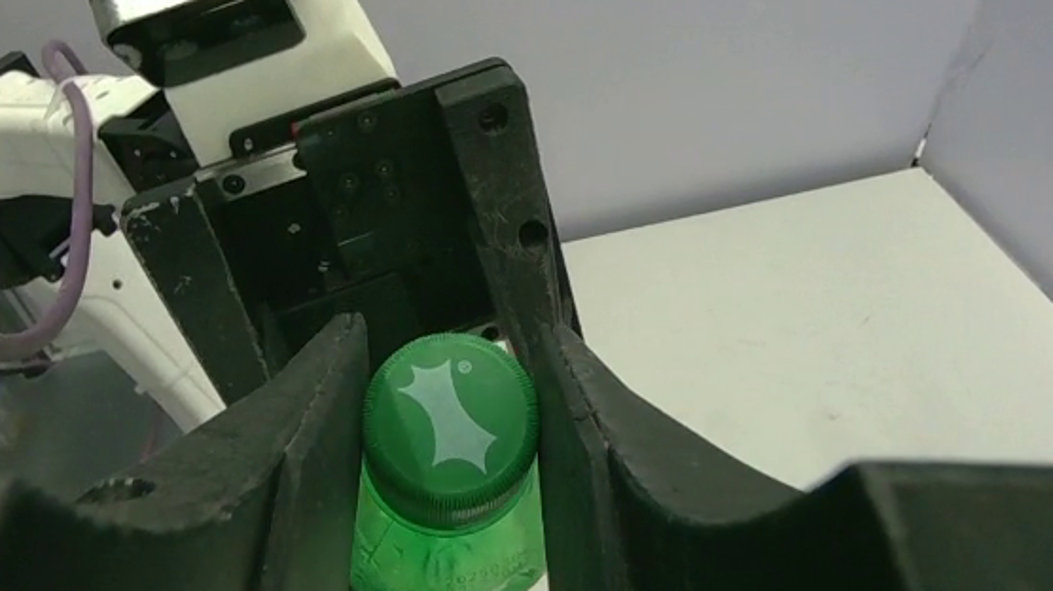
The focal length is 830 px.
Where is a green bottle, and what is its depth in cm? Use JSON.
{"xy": [425, 491], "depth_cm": 12.9}
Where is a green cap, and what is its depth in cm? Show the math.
Position in the image: (447, 408)
Edges: (450, 334), (450, 527)
Span in the image = 527 - 334 = 193 px
Physical span: about 3.1 cm
Depth = focal length * physical span / span in the image = 830 * 3.1 / 193 = 13.3 cm
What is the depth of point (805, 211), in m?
0.953
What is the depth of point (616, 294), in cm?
88.1
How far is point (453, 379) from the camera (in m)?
0.132
